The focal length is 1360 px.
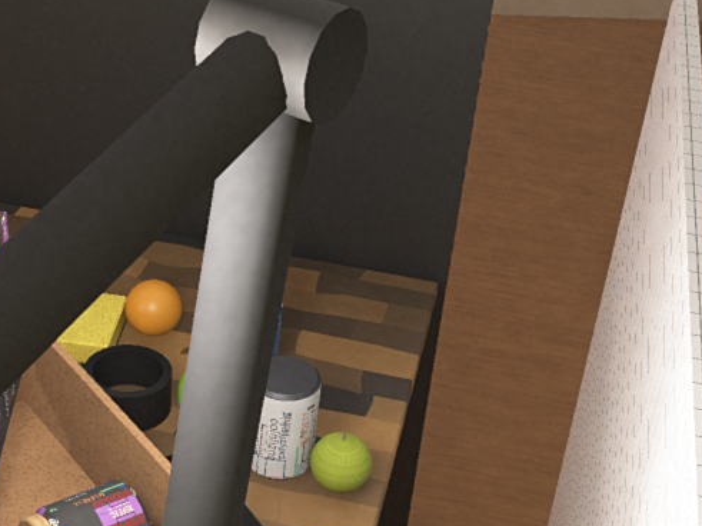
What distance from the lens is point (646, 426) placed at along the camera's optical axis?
1.050m

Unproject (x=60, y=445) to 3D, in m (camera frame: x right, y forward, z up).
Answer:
(-0.304, 1.401, -0.191)

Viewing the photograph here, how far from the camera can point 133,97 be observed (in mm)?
1722

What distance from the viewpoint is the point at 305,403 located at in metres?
1.350

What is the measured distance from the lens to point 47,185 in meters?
1.813

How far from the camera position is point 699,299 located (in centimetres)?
95.6

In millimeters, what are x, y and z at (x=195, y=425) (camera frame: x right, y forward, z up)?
(-105, 912, -110)

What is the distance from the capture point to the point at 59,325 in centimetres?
68.8

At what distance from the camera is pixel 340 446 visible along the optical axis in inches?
53.73

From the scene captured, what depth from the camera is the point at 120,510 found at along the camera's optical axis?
1207 millimetres

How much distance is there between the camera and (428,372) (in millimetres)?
1849

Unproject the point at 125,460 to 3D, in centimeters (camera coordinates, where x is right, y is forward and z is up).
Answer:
(-21.4, 127.7, -18.9)

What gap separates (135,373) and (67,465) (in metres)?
0.158
